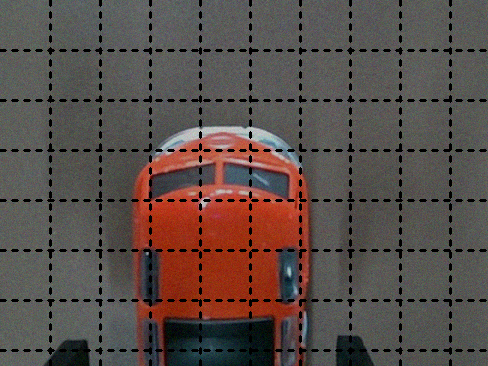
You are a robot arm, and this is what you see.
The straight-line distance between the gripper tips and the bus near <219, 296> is 0.055 m.
